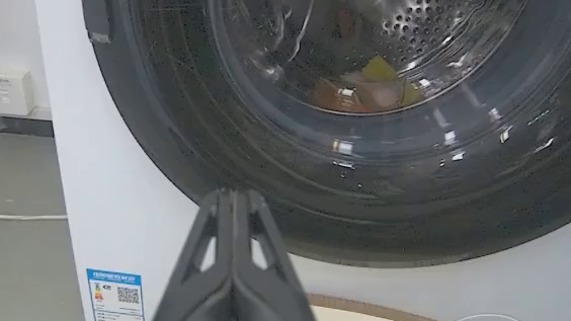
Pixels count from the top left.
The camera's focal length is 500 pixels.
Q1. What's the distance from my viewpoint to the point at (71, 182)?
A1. approx. 0.510 m

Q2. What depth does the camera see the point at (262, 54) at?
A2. approx. 0.466 m

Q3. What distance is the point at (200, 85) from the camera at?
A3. approx. 0.433 m

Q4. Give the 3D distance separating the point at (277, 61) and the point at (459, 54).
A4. approx. 0.162 m

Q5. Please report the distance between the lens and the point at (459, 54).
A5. approx. 0.458 m

